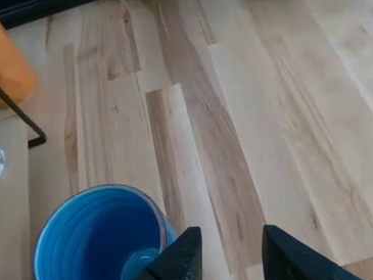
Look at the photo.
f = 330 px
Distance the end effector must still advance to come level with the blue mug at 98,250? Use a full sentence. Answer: Measured along the approach axis, the fingertips are short of the blue mug at 98,250 by 13.1 cm.
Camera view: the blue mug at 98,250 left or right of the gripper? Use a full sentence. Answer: With respect to the fingers, the blue mug at 98,250 is located on the left.
